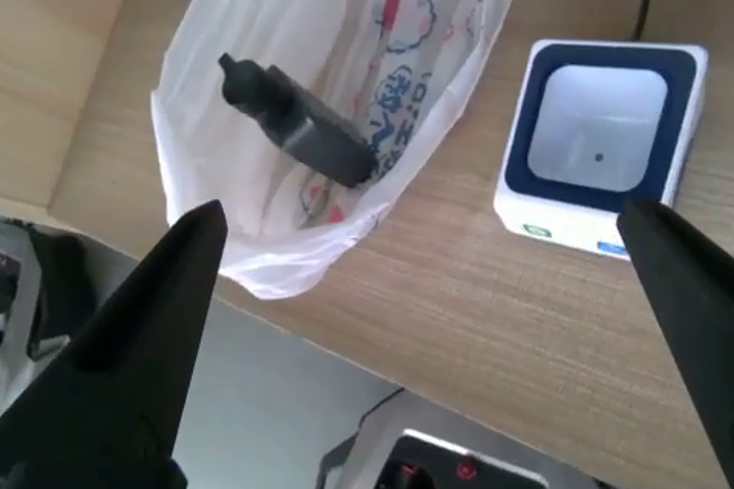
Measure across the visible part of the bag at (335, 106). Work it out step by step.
True span ≈ 19.2 cm
Edges: (178, 28), (430, 154)
Span in pixels = √((430 - 178)² + (154 - 28)²) = 282 px
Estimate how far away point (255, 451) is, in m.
1.345
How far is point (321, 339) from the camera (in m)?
0.403
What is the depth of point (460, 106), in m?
0.330
